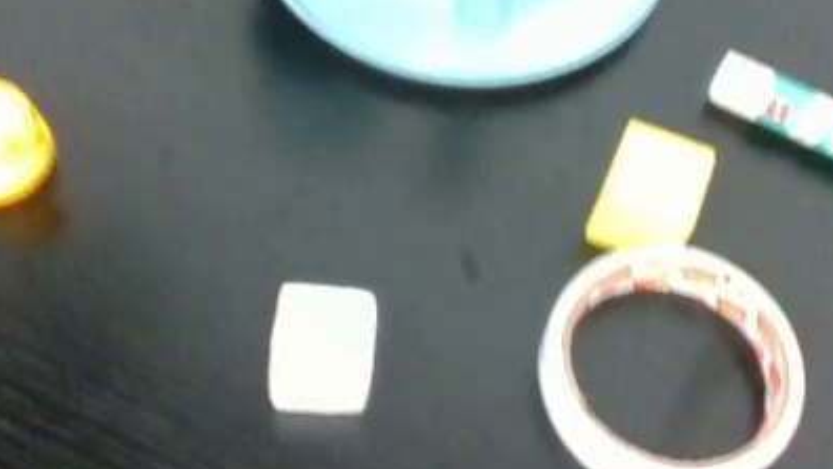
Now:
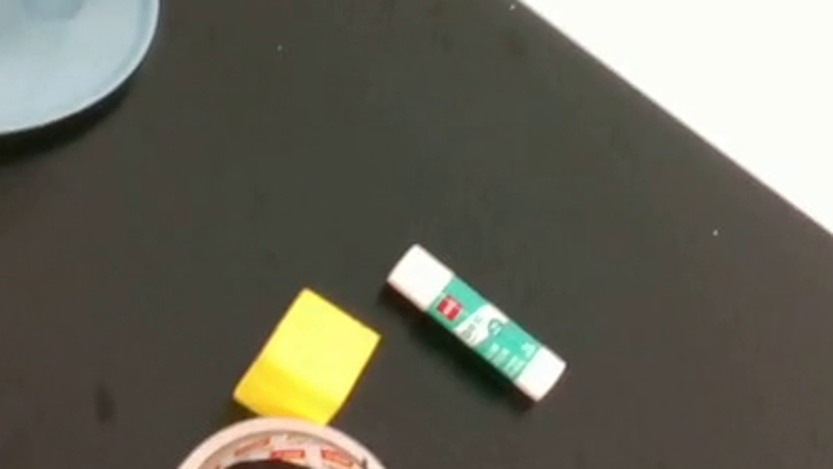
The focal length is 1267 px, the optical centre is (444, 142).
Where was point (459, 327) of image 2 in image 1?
[792, 129]
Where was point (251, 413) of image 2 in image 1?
[606, 248]
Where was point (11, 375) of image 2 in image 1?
[383, 255]
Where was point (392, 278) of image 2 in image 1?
[712, 95]
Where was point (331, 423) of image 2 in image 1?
[688, 243]
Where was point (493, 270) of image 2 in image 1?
[815, 61]
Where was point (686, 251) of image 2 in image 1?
out of view
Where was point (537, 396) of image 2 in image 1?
out of view
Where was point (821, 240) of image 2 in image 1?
out of view
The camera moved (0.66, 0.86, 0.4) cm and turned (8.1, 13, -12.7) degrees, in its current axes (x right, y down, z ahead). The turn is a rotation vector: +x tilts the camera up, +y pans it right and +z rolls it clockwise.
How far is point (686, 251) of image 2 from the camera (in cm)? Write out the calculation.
Same point in image 1: out of view, so can't triangulate
Depth by eye ≈ 65.3 cm
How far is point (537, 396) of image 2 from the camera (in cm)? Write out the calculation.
Same point in image 1: out of view, so can't triangulate
Depth by eye ≈ 54.0 cm
